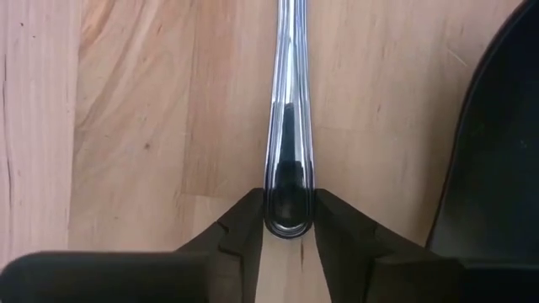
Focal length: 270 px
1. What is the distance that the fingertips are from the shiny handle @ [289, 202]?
The distance separating the shiny handle @ [289, 202] from the fingertips is 0.019 meters.
